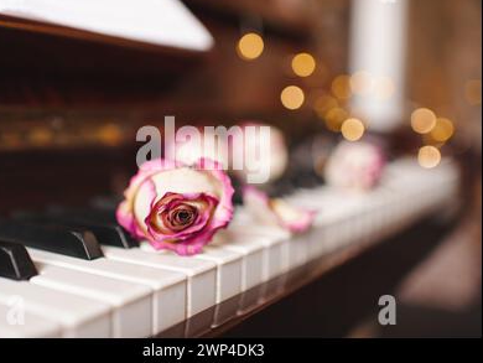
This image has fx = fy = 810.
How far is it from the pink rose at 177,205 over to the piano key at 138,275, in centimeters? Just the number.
3.9

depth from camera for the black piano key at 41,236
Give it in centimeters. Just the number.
36.3

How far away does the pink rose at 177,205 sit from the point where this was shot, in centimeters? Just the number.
34.9

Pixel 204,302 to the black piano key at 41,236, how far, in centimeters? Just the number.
7.9

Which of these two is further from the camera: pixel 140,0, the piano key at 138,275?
pixel 140,0

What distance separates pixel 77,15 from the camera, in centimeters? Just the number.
42.0

